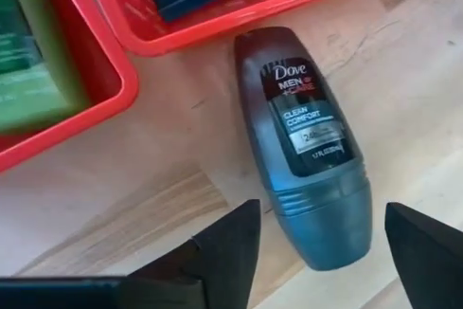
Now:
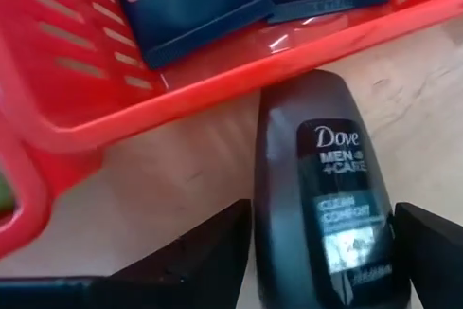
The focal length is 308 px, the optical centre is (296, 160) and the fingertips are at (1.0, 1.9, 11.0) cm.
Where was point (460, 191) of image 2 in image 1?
[392, 118]
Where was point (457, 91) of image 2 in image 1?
[389, 44]
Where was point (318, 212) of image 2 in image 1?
[284, 120]
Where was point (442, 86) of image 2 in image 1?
[378, 40]
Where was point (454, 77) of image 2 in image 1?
[387, 33]
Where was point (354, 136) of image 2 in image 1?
[302, 67]
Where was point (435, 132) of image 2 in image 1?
[373, 73]
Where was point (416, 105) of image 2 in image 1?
[358, 54]
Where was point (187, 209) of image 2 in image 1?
[194, 129]
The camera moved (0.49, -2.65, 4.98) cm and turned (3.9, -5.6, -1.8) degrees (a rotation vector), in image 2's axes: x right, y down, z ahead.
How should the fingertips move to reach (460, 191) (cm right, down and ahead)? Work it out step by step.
Match in image 1: (392, 118)
Lens distortion: small
Corrected for the turn = (392, 118) rotated by (-3.9, 5.6, 1.8) degrees = (426, 142)
Parallax in y = 142 - 191 = -49 px
Pixels from centre = 142 - 160 = -18 px
Depth = (focal length * move down - pixels from centre * move ahead) / parallax = (308 * (-2.65) - (-18) * 4.98) / (-49) = (-816.2 - (-89.64)) / (-49) = -726.56 / (-49) = 14.8 cm
Right of the camera = (x - centre x) * depth / focal length = (460 - 296) * 14.8 / 308 = 7.9 cm
Down from the camera = (y - centre y) * depth / focal length = (191 - 160) * 14.8 / 308 = 1.5 cm
From the fingertips = (right, down, depth) - fingertips = (7.9, 1.5, 14.8) - (1.0, 1.9, 11.0) = (6.9, -0.4, 3.8) cm
Between the fingers? no
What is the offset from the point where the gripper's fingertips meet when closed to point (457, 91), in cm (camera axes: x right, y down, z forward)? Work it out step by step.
Match in image 1: (389, 44)
Lens distortion: small
Corrected for the turn = (389, 44) rotated by (-3.9, 5.6, 1.8) degrees = (424, 67)
Parallax in x = 424 - 457 = -33 px
Pixels from centre = 424 - 296 = 128 px
Depth = (focal length * move right - pixels from centre * move ahead) / parallax = (308 * 0.49 - 128 * 4.98) / (-33) = (150.92 - 637.44) / (-33) = -486.52 / (-33) = 14.7 cm
Right of the camera = (x - centre x) * depth / focal length = (457 - 296) * 14.7 / 308 = 7.7 cm
Down from the camera = (y - centre y) * depth / focal length = (91 - 160) * 14.7 / 308 = -3.3 cm
From the fingertips = (right, down, depth) - fingertips = (7.7, -3.3, 14.7) - (1.0, 1.9, 11.0) = (6.7, -5.2, 3.7) cm
Between the fingers? no
